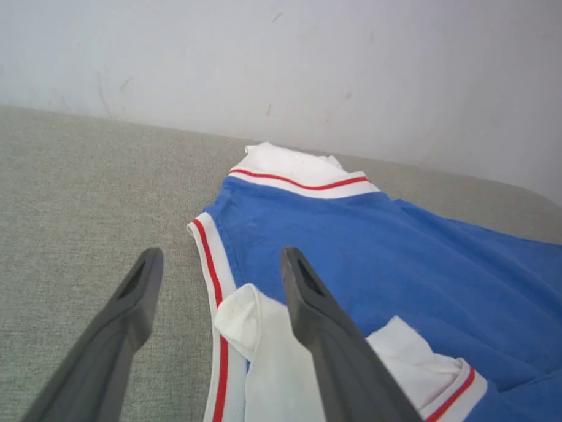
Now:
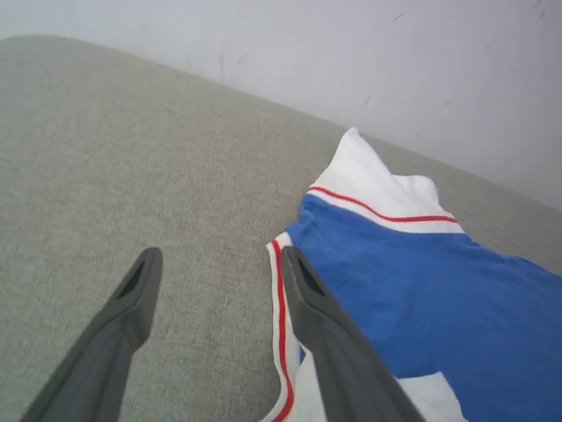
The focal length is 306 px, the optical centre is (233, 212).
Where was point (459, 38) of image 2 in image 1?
[341, 31]
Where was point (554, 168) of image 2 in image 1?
[456, 139]
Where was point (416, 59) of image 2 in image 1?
[306, 58]
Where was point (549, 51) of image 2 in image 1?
[427, 30]
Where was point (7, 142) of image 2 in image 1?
out of view
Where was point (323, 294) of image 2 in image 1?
on the gripper
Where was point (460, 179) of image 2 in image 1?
[377, 171]
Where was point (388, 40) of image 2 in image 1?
[273, 44]
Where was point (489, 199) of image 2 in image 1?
[410, 186]
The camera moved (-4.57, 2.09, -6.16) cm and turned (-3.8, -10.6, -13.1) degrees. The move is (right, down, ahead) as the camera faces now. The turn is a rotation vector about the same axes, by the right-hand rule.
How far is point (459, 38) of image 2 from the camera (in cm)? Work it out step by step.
Same point in image 1: (341, 31)
Lens distortion: too large to triangulate
Depth ≈ 43.5 cm
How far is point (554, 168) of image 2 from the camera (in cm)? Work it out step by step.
Same point in image 1: (456, 139)
Lens distortion: too large to triangulate
Depth ≈ 54.7 cm
